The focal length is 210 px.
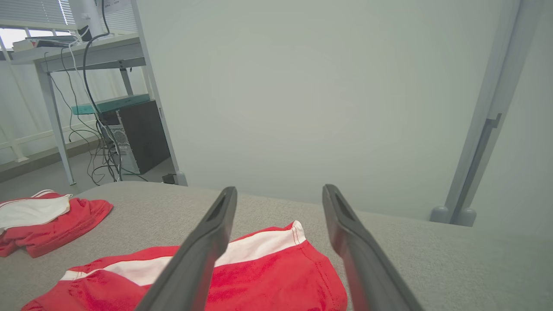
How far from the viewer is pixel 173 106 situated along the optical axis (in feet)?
2.512

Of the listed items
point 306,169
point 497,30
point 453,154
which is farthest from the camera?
point 306,169

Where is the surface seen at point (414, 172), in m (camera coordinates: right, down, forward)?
(0.376, -0.004, 0.572)

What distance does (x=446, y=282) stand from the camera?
0.238 meters

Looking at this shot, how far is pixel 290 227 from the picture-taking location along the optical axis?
0.306 m

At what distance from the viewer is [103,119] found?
1160 millimetres

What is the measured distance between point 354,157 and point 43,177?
193.8 cm

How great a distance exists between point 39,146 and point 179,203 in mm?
1980

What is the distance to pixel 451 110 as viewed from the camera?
490 mm

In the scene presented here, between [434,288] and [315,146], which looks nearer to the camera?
[434,288]

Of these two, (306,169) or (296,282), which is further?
(306,169)

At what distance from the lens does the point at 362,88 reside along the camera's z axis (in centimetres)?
53.7

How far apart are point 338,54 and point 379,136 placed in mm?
237

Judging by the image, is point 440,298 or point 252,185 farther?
point 252,185

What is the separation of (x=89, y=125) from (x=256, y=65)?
1927mm

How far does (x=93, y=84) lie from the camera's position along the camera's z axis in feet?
6.013

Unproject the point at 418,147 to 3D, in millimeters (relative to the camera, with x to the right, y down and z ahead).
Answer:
(369, -68, 545)

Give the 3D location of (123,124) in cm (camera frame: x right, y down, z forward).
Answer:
(-88.9, -28.7, 121.8)

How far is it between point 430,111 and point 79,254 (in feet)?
2.437

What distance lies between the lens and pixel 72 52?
2.645ft

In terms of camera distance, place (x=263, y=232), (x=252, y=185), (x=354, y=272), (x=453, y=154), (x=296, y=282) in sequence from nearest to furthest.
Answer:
1. (x=354, y=272)
2. (x=296, y=282)
3. (x=263, y=232)
4. (x=453, y=154)
5. (x=252, y=185)

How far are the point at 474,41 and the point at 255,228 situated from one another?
1.931 ft

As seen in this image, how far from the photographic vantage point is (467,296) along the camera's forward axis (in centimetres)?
22.0
